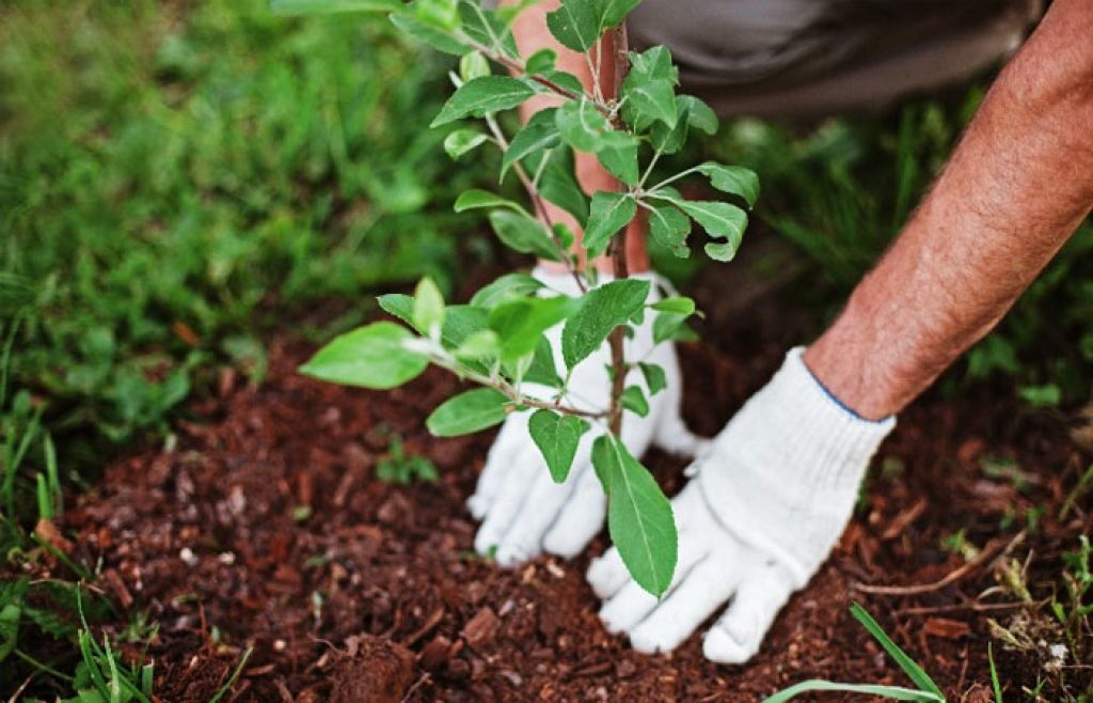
- Say the depth of the white cotton glove at (x=749, y=520).
- 87.9 cm
- Do you know how wide the white cotton glove at (x=749, y=520) is?
- 9.9 cm
- how wide the green leaf at (x=637, y=516) is?
- 3.5 cm
- Give me a length estimate for the twig on ground at (x=954, y=574).
- 11.2 cm
- Which of the two, the green leaf at (x=637, y=516) or the twig on ground at (x=954, y=574), is further from the camera?
- the twig on ground
